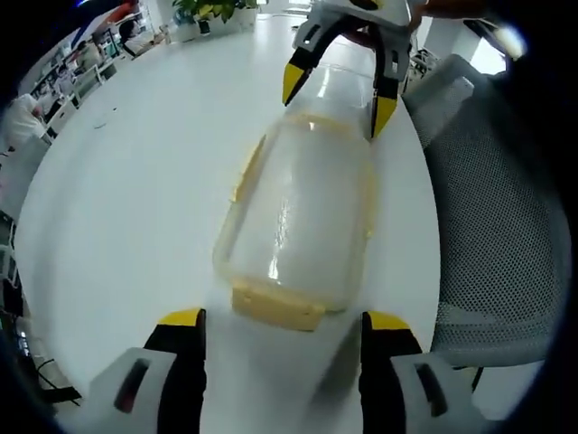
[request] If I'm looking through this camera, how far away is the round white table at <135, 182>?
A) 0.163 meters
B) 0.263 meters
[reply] A
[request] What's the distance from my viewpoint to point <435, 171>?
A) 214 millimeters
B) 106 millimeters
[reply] A
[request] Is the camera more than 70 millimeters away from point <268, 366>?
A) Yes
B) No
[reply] A
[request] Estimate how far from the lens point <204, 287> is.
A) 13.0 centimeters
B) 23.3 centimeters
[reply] A
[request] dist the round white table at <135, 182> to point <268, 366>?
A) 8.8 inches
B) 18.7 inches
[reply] A
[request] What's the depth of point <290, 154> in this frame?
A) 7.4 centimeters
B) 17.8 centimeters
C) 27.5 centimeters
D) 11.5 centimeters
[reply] B
